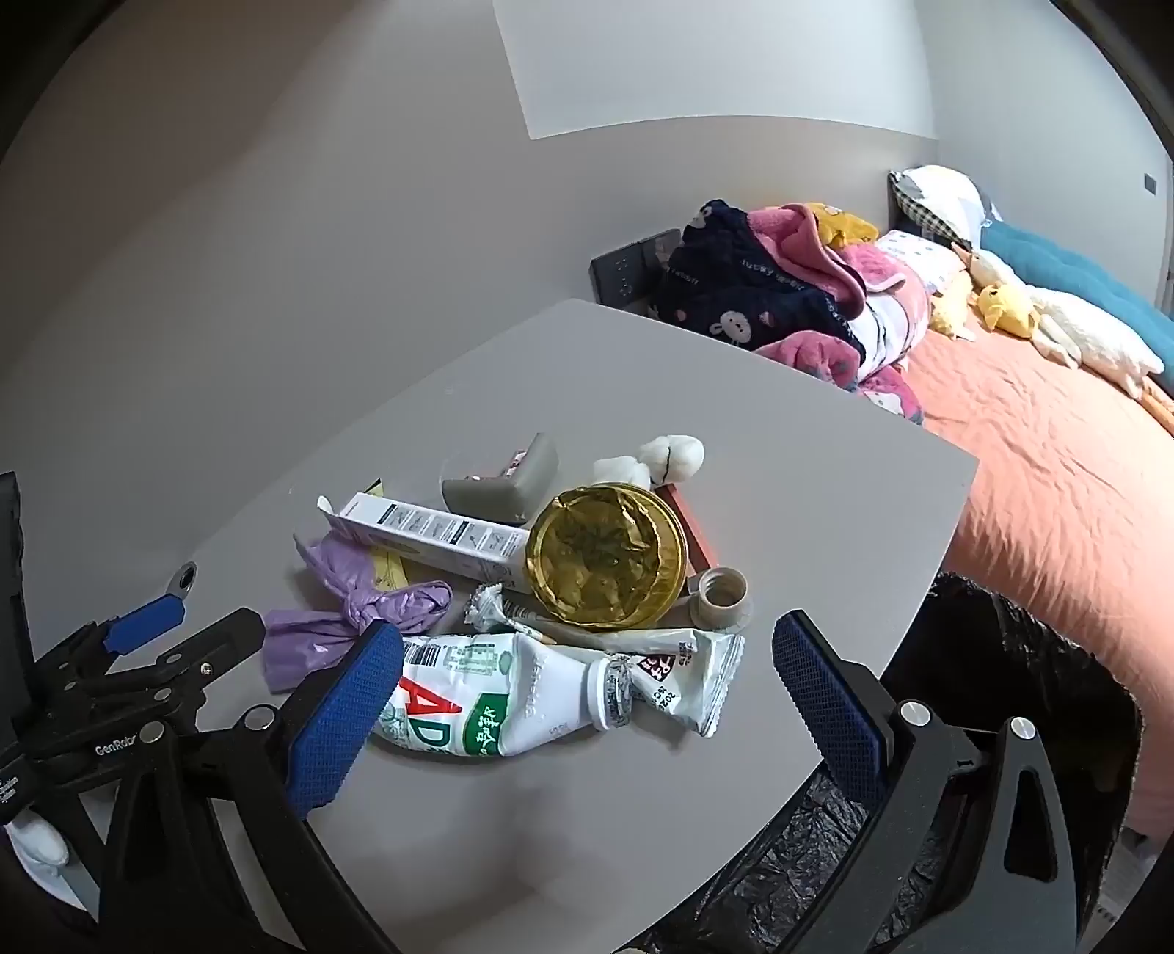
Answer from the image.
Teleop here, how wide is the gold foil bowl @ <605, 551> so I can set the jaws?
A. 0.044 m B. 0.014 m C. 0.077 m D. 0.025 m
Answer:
C.
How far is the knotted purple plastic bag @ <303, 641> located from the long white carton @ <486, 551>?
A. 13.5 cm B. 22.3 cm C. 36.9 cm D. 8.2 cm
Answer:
A.
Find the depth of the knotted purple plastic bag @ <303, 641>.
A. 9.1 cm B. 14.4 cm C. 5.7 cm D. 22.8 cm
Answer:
D.
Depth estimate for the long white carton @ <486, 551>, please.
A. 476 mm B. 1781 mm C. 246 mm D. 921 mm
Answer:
C.
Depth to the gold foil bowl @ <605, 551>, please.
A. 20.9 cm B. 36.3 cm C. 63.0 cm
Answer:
A.
